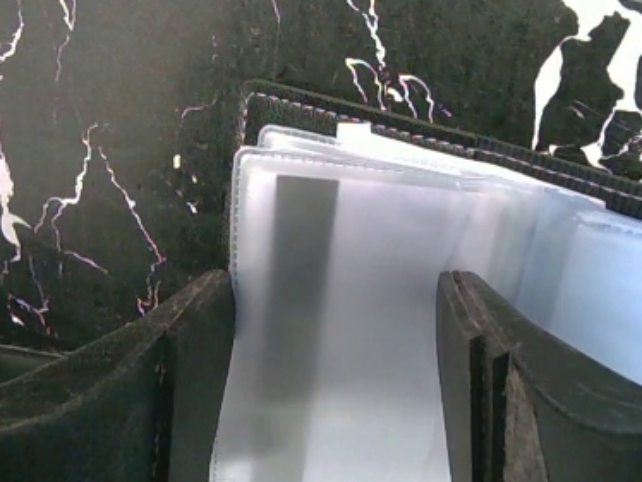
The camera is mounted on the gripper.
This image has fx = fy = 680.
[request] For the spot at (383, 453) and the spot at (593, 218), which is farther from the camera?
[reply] The spot at (383, 453).
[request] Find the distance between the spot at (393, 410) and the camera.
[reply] 6.6in.
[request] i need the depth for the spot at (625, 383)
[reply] 3.2in.
